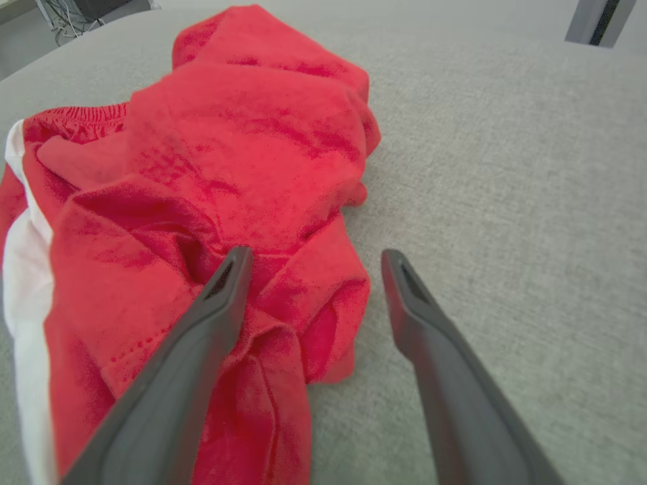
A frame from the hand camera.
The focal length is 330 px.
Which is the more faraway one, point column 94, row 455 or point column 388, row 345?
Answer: Point column 388, row 345.
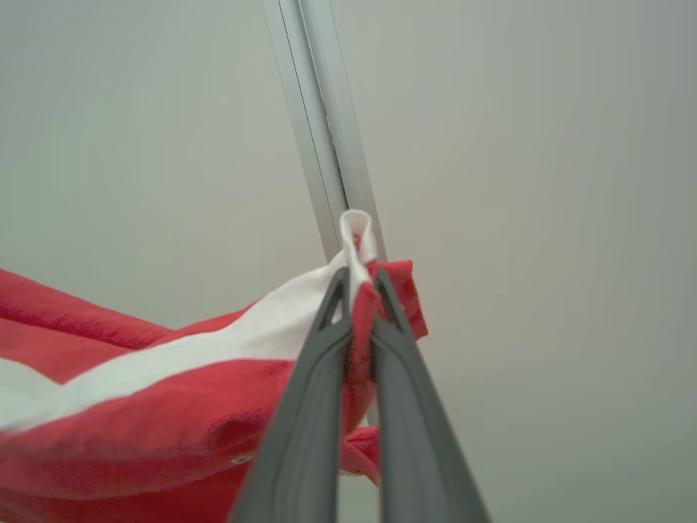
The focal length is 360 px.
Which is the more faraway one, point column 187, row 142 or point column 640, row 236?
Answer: Point column 187, row 142.
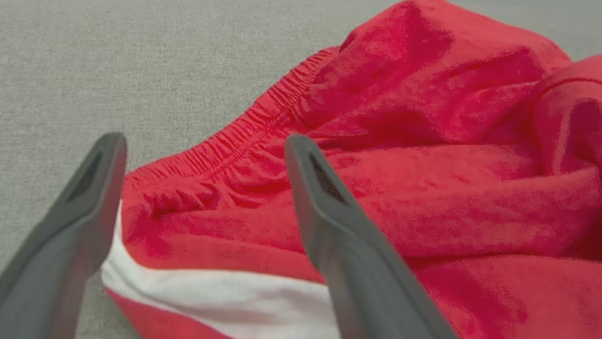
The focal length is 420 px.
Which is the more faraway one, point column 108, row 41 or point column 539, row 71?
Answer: Point column 108, row 41.
